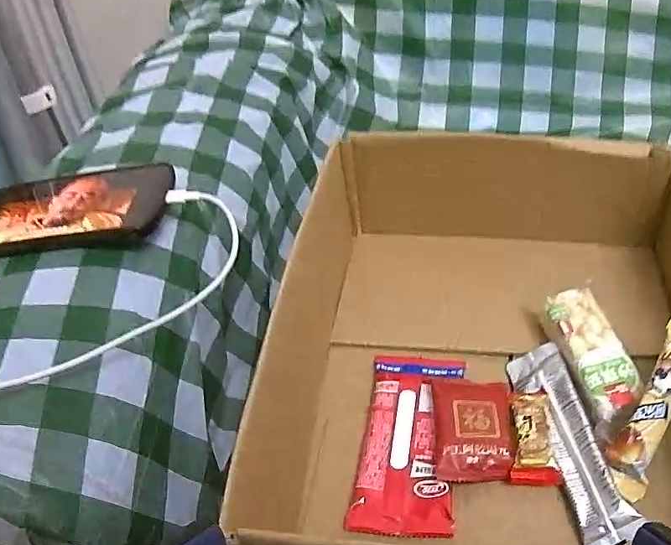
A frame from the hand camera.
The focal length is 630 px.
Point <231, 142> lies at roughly 20.7 in from the camera.
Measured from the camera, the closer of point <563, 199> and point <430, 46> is point <563, 199>.
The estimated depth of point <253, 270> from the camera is 20.1 in.
